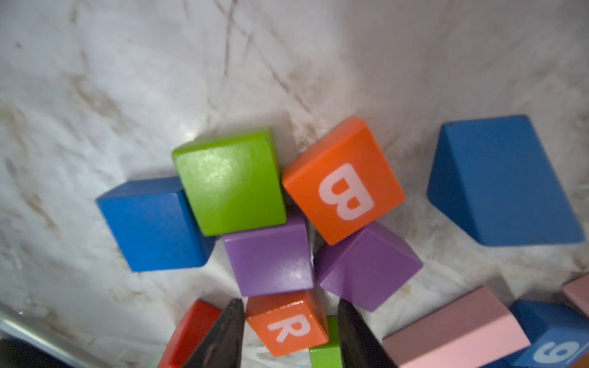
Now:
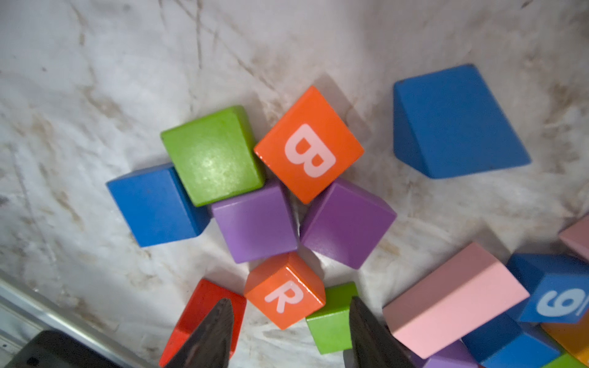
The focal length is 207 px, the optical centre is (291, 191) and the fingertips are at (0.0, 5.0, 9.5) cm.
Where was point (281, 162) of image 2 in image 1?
[312, 201]
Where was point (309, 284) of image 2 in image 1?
[318, 320]
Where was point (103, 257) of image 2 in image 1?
[82, 269]
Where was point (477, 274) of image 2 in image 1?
[487, 323]
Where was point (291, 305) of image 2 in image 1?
[293, 337]
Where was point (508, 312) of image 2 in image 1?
[507, 357]
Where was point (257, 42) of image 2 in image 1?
[299, 55]
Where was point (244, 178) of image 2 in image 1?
[266, 212]
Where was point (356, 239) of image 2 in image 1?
[376, 285]
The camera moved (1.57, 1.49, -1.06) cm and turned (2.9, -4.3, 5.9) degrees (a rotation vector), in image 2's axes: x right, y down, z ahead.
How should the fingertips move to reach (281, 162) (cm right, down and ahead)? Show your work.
In image 1: (312, 201)
Lens distortion: small
Without the rotation = (312, 201) rotated by (-2.9, 4.3, -5.9) degrees = (329, 209)
Shift in x = 329 - 281 = 48 px
Pixels from centre = 329 - 291 = 38 px
Depth = (focal length * move right - pixels from centre * move ahead) / shift = (207 * 1.57 - 38 * (-1.06)) / 48 = (324.99 - (-40.28)) / 48 = 365.27 / 48 = 7.6 cm
Right of the camera = (x - centre x) * depth / focal length = (281 - 291) * 7.6 / 207 = -0.4 cm
Down from the camera = (y - centre y) * depth / focal length = (162 - 191) * 7.6 / 207 = -1.1 cm
Offset = (right, down, depth) - fingertips = (-0.4, -1.1, 7.6) - (0.0, 5.0, 9.5) = (-0.4, -6.1, -1.9) cm
If I closed now, would that point be between the fingertips? no
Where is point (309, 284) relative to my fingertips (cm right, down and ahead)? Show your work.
In image 1: (318, 320)
Lens distortion: small
Without the rotation = (318, 320) rotated by (-2.9, 4.3, -5.9) degrees = (350, 333)
Shift in y = 333 - 284 = 49 px
Pixels from centre = 333 - 191 = 142 px
Depth = (focal length * move down - pixels from centre * move ahead) / shift = (207 * 1.49 - 142 * (-1.06)) / 49 = (308.43 - (-150.52)) / 49 = 458.95 / 49 = 9.4 cm
Right of the camera ~ 0.9 cm
Down from the camera ~ 4.0 cm
Offset = (right, down, depth) - fingertips = (0.9, 4.0, 9.4) - (0.0, 5.0, 9.5) = (0.9, -1.0, -0.1) cm
If I closed now, would that point be between the fingertips? maybe
